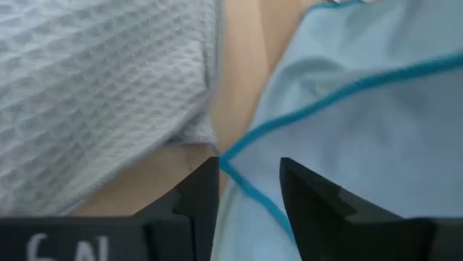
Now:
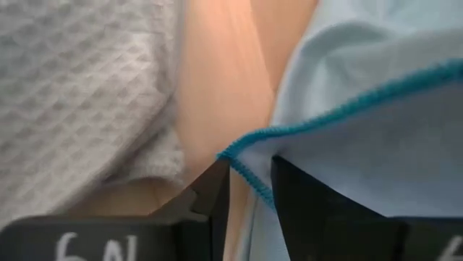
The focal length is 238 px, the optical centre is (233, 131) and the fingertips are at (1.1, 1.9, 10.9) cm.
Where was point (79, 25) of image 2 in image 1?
[158, 28]
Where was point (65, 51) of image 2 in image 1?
[147, 45]
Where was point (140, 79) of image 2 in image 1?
[193, 72]
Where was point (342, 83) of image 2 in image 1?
[311, 98]
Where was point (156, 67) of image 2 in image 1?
[203, 66]
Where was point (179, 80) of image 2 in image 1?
[217, 78]
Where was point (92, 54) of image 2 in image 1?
[161, 49]
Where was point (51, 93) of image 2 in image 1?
[135, 73]
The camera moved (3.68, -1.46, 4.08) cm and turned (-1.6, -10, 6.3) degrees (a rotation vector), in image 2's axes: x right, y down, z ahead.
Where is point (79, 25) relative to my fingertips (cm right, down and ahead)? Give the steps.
Match in image 1: (158, 28)
Lens distortion: small
Without the rotation = (158, 28) rotated by (1.6, 10, -6.3) degrees = (190, 31)
Disparity in x = 190 - 79 = 111 px
Pixels from centre = 190 - 233 = -43 px
Depth = (focal length × move right - pixels from centre × move ahead) / disparity = (238 × 3.68 - (-43) × 4.08) / 111 = (875.84 - (-175.44)) / 111 = 1051.28 / 111 = 9.5 cm
Right of the camera = (x - centre x) × depth / focal length = (79 - 233) × 9.5 / 238 = -6.1 cm
Down from the camera = (y - centre y) × depth / focal length = (25 - 131) × 9.5 / 238 = -4.2 cm
Offset = (right, down, depth) - fingertips = (-6.1, -4.2, 9.5) - (1.1, 1.9, 10.9) = (-7.2, -6.1, -1.4) cm
Between the fingers? no
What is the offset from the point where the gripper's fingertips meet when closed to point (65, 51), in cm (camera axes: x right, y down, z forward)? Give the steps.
Match in image 1: (147, 45)
Lens distortion: small
Without the rotation = (147, 45) rotated by (1.6, 10, -6.3) degrees = (182, 49)
Disparity in x = 182 - 65 = 117 px
Pixels from centre = 182 - 233 = -51 px
Depth = (focal length × move right - pixels from centre × move ahead) / disparity = (238 × 3.68 - (-51) × 4.08) / 117 = (875.84 - (-208.08)) / 117 = 1083.92 / 117 = 9.3 cm
Right of the camera = (x - centre x) × depth / focal length = (65 - 233) × 9.3 / 238 = -6.6 cm
Down from the camera = (y - centre y) × depth / focal length = (51 - 131) × 9.3 / 238 = -3.1 cm
Offset = (right, down, depth) - fingertips = (-6.6, -3.1, 9.3) - (1.1, 1.9, 10.9) = (-7.7, -5.0, -1.6) cm
Between the fingers? no
